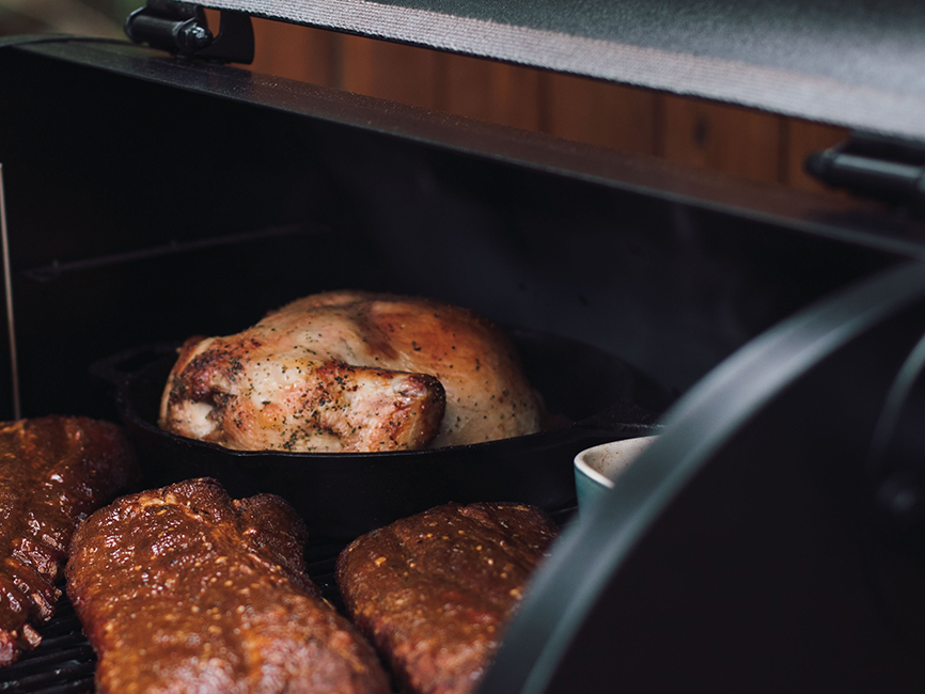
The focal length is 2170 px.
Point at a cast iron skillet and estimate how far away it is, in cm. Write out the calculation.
Location: (403, 473)
Edge pixels: (140, 457), (648, 432)
Span in pixels = sqrt((648 - 140)**2 + (457 - 432)**2) = 509 px
Physical span ~ 29.3 cm
Distance = focal length * physical span / span in pixels = 2170 * 29.3 / 509 = 124.9 cm
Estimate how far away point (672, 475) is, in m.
0.835
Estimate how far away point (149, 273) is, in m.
1.522
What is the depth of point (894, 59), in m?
0.948
